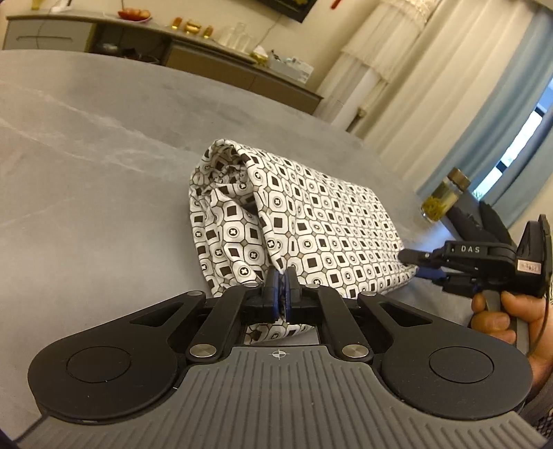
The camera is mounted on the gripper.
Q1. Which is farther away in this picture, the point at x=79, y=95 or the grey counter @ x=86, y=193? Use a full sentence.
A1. Given the point at x=79, y=95 and the grey counter @ x=86, y=193, the farther one from the lens is the point at x=79, y=95.

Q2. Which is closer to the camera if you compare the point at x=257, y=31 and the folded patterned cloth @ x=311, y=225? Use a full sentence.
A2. From the camera's viewpoint, the closer of the point at x=257, y=31 and the folded patterned cloth @ x=311, y=225 is the folded patterned cloth @ x=311, y=225.

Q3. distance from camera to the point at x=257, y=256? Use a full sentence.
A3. The point at x=257, y=256 has a depth from the camera of 0.155 meters.

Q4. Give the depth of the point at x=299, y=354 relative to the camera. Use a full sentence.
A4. The point at x=299, y=354 has a depth from the camera of 0.060 meters.

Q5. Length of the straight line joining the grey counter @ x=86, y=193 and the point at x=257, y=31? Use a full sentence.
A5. distance from the grey counter @ x=86, y=193 to the point at x=257, y=31 is roughly 1.902 meters

